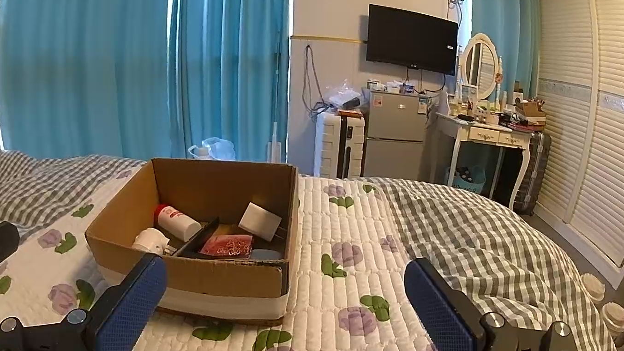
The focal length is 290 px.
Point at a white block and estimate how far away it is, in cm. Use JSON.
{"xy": [260, 220], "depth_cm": 40.1}
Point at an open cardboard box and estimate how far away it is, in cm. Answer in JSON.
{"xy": [223, 275], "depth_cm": 24.0}
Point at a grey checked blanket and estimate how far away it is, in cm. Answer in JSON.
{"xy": [472, 229], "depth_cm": 36.6}
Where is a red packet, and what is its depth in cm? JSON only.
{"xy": [226, 245], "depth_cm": 36.6}
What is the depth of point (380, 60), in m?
1.882
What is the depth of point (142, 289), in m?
0.081
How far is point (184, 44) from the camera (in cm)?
200.1
